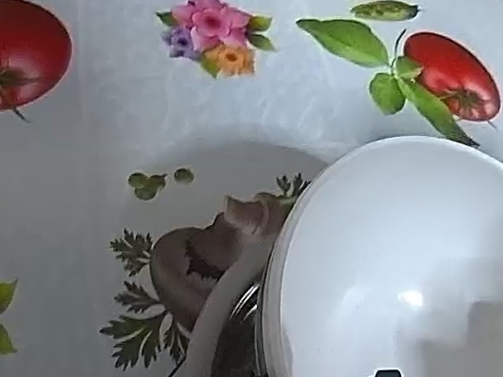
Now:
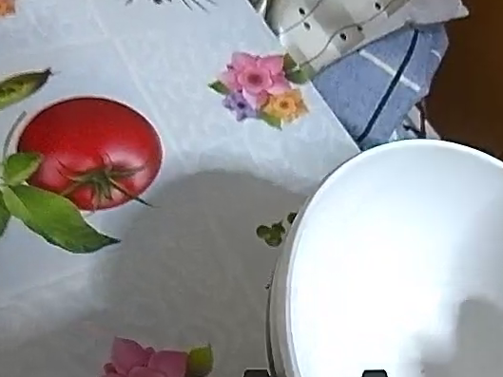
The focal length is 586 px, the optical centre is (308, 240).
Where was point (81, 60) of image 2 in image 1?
[437, 8]
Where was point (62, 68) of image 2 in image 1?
[425, 9]
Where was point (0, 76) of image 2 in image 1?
out of view
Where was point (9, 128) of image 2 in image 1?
[396, 37]
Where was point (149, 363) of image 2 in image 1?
hidden
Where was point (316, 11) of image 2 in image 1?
out of view
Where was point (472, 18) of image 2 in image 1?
out of view
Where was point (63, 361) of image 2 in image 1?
hidden
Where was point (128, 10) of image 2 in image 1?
out of view
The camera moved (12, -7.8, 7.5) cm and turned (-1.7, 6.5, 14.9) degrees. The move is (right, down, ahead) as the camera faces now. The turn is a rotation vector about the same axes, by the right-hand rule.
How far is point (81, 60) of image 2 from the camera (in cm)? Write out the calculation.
In image 1: (437, 8)
Lens distortion: too large to triangulate
Depth ≈ 27.9 cm
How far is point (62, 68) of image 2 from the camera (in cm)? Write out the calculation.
In image 1: (425, 9)
Lens distortion: too large to triangulate
Depth ≈ 27.2 cm
